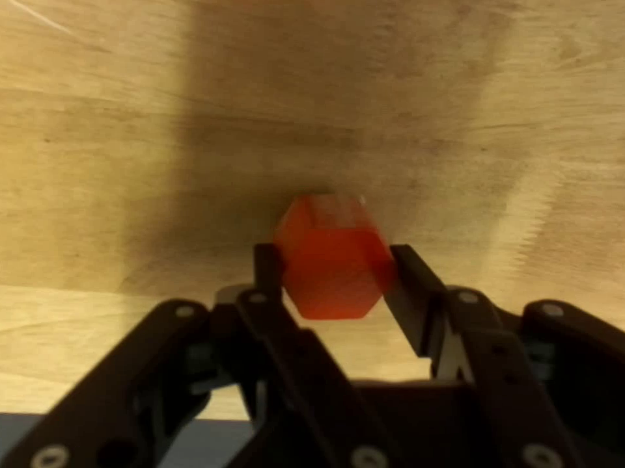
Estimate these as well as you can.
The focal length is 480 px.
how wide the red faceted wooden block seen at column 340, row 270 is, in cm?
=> about 3.3 cm
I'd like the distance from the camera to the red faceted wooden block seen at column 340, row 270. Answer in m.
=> about 0.148 m
